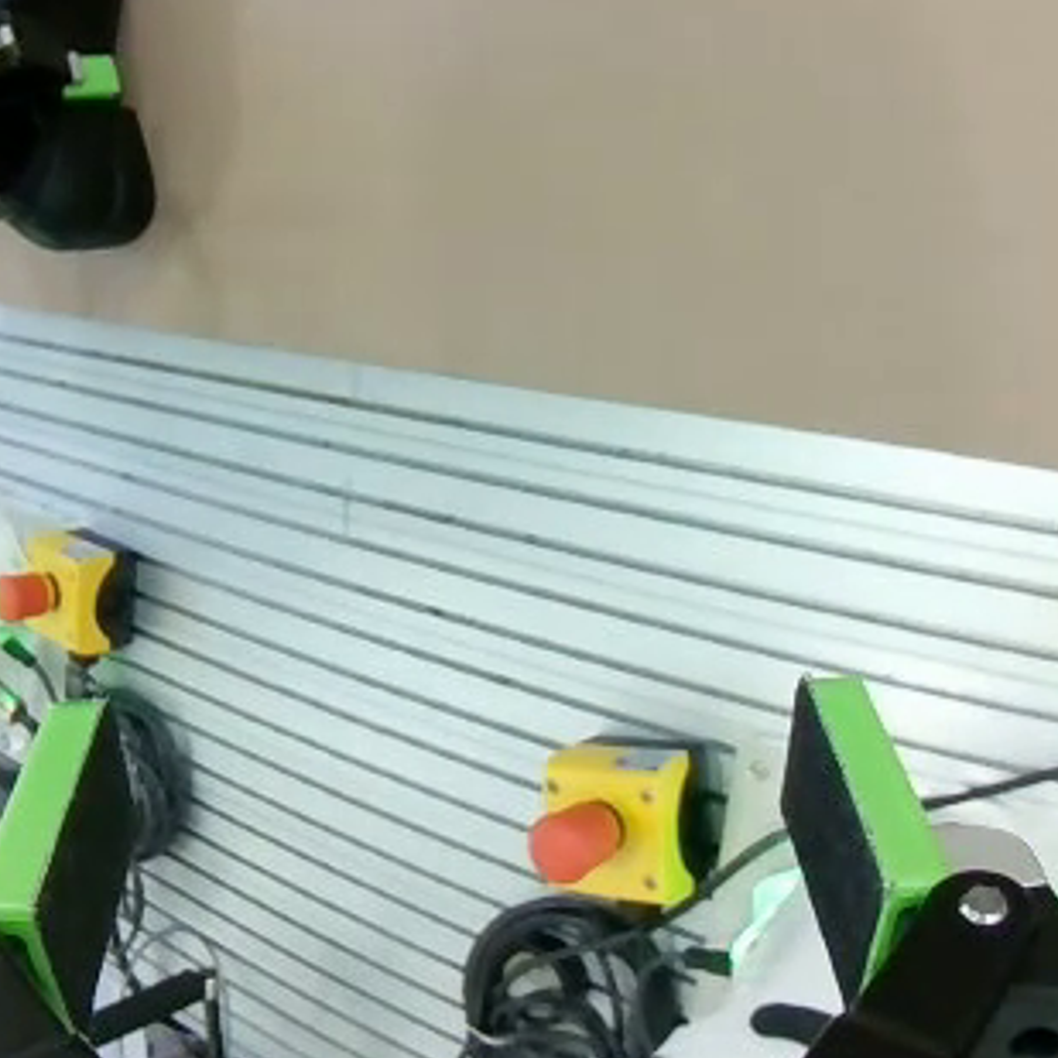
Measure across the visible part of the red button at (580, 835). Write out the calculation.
True span ≈ 4.9 cm
Opposite edges: (534, 866), (614, 813)
Span in pixels = sqrt((614 - 534)^2 + (866 - 813)^2) = 96 px
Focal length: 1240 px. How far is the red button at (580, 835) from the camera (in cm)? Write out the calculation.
Distance = focal length * true span / span in pixels = 1240 * 4.9 / 96 = 63.3 cm
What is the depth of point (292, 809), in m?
0.86
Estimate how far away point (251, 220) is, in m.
0.65
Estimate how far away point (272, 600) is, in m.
0.85
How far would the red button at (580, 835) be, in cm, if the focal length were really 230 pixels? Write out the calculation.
Distance = focal length * true span / span in pixels = 230 * 4.9 / 96 = 11.7 cm
